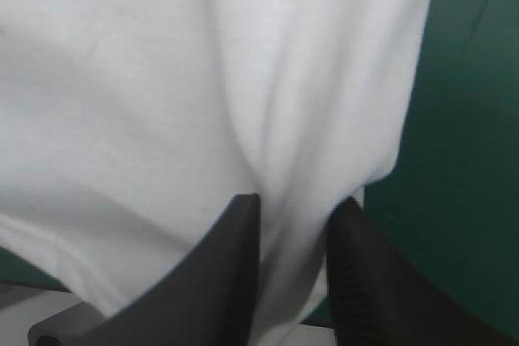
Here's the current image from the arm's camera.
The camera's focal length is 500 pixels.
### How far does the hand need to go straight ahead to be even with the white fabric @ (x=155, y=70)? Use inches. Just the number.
2.0

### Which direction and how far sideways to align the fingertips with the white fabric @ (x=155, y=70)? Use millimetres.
left by 44

